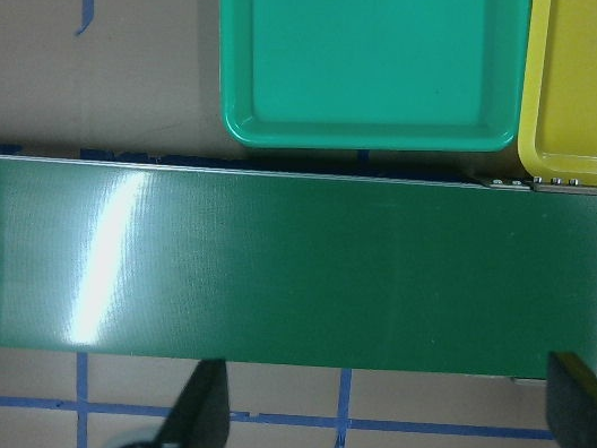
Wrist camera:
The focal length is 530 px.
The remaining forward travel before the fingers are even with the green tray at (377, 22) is 310 mm.
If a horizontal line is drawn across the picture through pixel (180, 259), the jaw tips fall below it.
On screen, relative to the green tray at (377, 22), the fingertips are lower.
